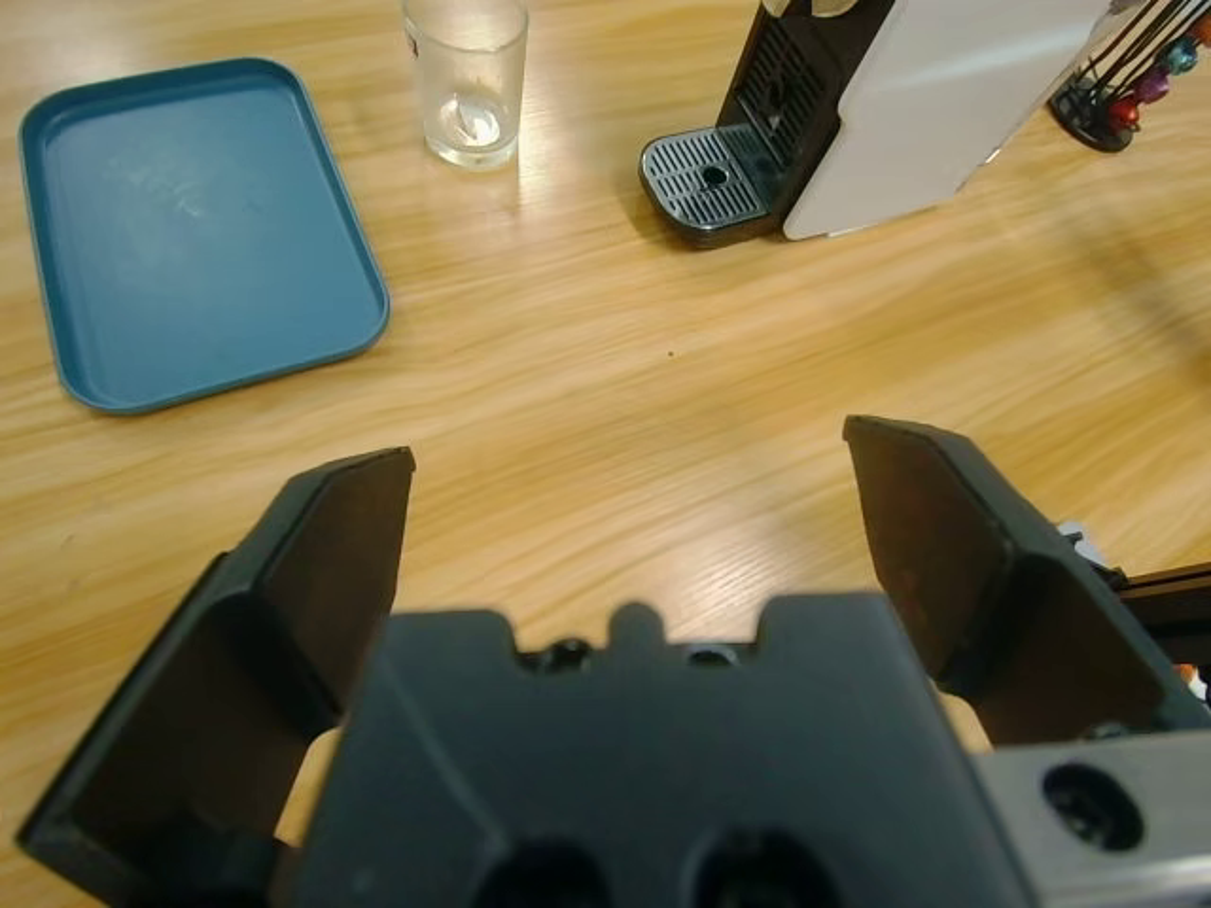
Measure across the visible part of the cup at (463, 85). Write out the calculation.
Actual span ~ 6.4 cm
Edge pixels: (419, 85), (523, 85)
Span in the image = 523 - 419 = 104 px
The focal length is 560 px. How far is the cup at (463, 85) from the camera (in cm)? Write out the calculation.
Depth = focal length * actual span / span in the image = 560 * 6.4 / 104 = 34.5 cm
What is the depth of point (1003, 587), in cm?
7.4
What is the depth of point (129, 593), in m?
0.274
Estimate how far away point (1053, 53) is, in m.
0.344
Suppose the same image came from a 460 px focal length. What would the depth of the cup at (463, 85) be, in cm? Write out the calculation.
Depth = focal length * actual span / span in the image = 460 * 6.4 / 104 = 28.3 cm
